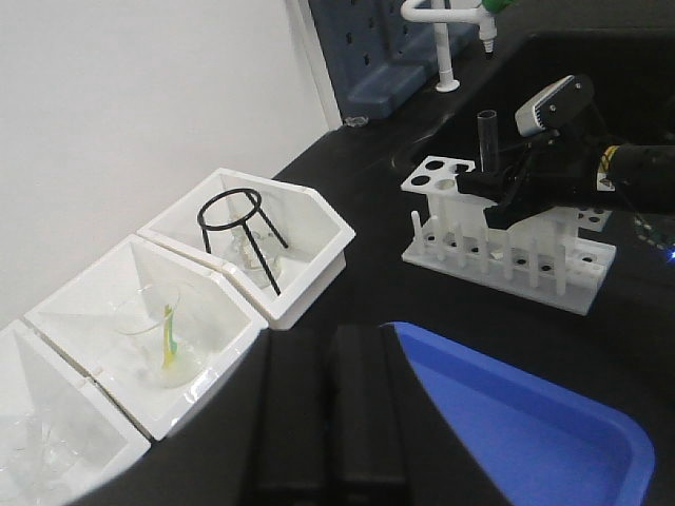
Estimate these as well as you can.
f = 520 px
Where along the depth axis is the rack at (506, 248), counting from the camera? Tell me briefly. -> That's 567 mm.
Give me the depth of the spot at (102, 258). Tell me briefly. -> Close to 649 mm.
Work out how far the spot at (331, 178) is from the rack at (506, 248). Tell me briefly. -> ~368 mm
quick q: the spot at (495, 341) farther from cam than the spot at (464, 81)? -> no
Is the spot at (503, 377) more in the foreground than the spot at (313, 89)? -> yes
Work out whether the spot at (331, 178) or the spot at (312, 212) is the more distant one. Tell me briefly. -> The spot at (331, 178) is deeper.
